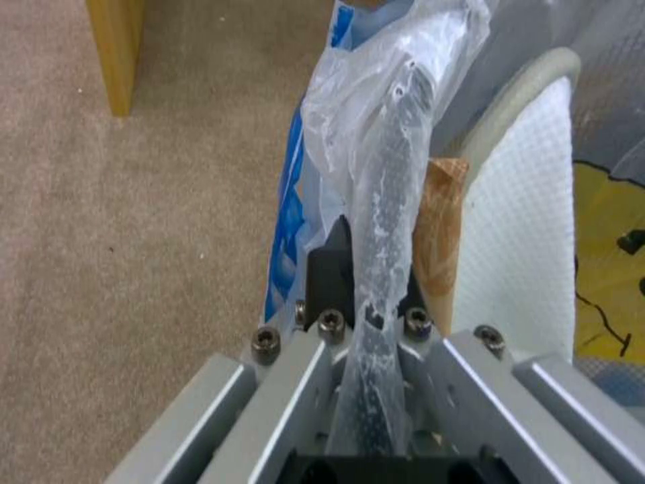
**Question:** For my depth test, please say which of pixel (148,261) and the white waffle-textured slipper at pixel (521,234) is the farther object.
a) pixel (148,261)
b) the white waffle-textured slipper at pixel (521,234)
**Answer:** a

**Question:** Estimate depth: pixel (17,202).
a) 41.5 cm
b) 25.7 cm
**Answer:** a

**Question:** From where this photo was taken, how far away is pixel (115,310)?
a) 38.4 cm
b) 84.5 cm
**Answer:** a

